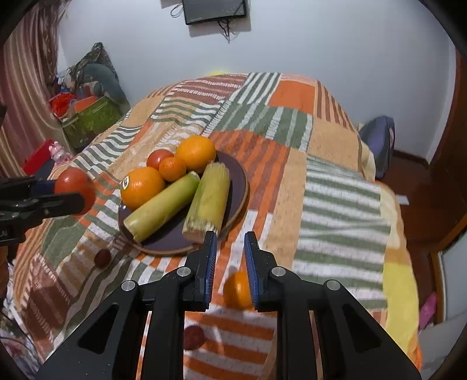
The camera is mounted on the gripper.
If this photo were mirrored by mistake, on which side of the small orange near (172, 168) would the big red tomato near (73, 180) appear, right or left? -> Right
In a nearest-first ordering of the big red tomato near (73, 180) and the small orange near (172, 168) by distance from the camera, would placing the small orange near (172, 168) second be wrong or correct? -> Correct
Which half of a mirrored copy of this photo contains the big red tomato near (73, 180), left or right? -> Right
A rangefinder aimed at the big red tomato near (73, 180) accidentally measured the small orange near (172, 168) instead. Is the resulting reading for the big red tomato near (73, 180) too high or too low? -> Too high
